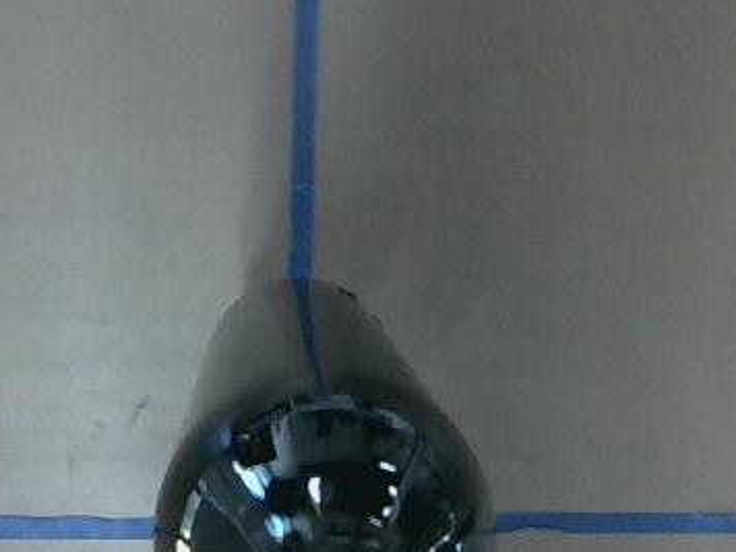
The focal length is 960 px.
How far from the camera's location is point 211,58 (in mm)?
395

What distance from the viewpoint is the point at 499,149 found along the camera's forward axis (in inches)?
16.22

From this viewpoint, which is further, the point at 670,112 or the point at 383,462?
the point at 670,112

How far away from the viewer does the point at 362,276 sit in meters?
0.410

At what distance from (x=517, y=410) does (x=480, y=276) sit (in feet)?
0.203

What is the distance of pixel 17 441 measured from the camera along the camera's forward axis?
1.318 ft

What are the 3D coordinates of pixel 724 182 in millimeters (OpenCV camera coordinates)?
(150, -39, 424)

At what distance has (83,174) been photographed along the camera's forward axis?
394 mm

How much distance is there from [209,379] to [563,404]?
221 mm

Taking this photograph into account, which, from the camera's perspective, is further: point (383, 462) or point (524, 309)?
point (524, 309)

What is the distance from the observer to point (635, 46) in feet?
1.358

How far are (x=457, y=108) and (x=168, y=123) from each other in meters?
0.121

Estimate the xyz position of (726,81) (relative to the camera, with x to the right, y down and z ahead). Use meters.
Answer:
(0.149, -0.081, 0.419)

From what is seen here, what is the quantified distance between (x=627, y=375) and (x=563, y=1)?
0.161 meters

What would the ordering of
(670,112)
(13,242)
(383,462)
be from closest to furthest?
(383,462) → (13,242) → (670,112)

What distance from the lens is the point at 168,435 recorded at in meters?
0.409

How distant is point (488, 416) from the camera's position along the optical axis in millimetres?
423

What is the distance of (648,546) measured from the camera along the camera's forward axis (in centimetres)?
43.7

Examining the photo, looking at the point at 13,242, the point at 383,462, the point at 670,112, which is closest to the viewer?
the point at 383,462

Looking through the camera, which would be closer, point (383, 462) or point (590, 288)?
point (383, 462)

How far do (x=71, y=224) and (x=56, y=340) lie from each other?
50 mm

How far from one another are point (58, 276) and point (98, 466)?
85mm

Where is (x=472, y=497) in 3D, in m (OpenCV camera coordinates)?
(0.021, 0.045, 0.196)
